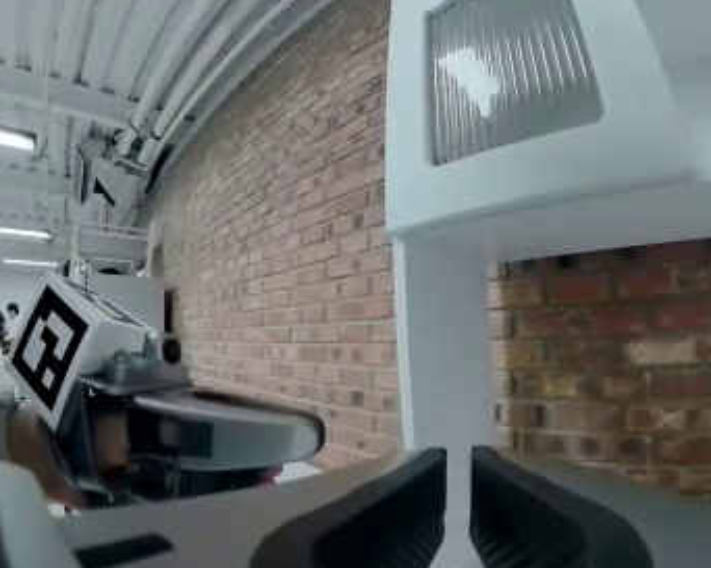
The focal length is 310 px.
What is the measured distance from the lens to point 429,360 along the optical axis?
0.353 metres

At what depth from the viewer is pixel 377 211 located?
2.650ft

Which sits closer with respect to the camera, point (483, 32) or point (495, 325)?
point (483, 32)

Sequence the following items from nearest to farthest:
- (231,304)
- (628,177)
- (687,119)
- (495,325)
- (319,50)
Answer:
(628,177), (687,119), (495,325), (319,50), (231,304)

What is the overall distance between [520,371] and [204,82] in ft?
6.769

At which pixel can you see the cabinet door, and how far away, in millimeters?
(514, 71), 259 millimeters

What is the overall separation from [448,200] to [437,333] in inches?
6.45

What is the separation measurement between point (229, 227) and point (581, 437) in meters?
1.515

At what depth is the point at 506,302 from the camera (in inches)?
21.31

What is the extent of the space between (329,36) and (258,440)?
141.3cm

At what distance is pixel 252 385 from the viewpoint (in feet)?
4.090

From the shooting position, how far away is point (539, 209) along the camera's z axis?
243mm

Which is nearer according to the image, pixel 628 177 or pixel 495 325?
pixel 628 177

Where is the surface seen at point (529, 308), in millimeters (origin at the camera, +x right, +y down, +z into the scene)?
(310, 44, 507)

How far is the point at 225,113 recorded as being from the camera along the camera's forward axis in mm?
1783

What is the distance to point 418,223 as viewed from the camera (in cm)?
31.8

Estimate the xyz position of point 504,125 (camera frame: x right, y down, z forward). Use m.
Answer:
(0.134, -0.157, 0.264)

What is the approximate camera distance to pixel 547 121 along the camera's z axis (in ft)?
0.754
